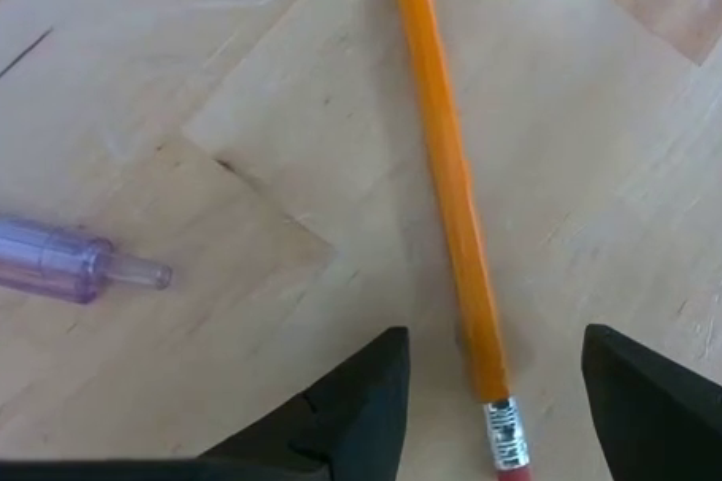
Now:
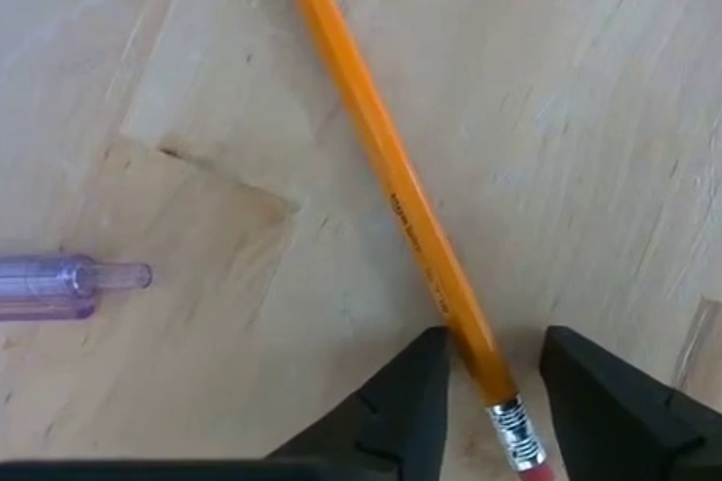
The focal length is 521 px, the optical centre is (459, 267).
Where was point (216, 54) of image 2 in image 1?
[298, 89]
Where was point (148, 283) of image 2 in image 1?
[165, 286]
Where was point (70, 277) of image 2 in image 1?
[88, 259]
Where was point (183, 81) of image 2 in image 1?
[258, 103]
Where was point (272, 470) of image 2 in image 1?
on the gripper
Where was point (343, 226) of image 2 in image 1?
[373, 282]
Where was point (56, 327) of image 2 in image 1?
[47, 304]
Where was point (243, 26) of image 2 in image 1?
[331, 72]
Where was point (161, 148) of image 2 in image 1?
[217, 158]
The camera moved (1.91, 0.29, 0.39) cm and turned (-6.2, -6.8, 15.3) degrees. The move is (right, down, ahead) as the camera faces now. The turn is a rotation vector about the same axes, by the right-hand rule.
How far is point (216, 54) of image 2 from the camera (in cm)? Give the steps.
Same point in image 1: (298, 89)
Lens distortion: small
Corrected for the turn = (298, 89) rotated by (6.2, 6.8, -15.3) degrees = (310, 73)
Parallax in x = 310 - 216 = 94 px
Pixels from centre = 310 - 459 = -149 px
Depth = (focal length * move right - pixels from centre * move ahead) / parallax = (521 * 1.91 - (-149) * 0.39) / 94 = (995.11 - (-58.11)) / 94 = 1053.22 / 94 = 11.2 cm
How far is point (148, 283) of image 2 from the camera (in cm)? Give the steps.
Same point in image 1: (165, 286)
Lens distortion: small
Corrected for the turn = (165, 286) rotated by (6.2, 6.8, -15.3) degrees = (249, 295)
Parallax in x = 249 - 148 = 101 px
Pixels from centre = 249 - 459 = -210 px
Depth = (focal length * move right - pixels from centre * move ahead) / parallax = (521 * 1.91 - (-210) * 0.39) / 101 = (995.11 - (-81.9)) / 101 = 1077.01 / 101 = 10.7 cm
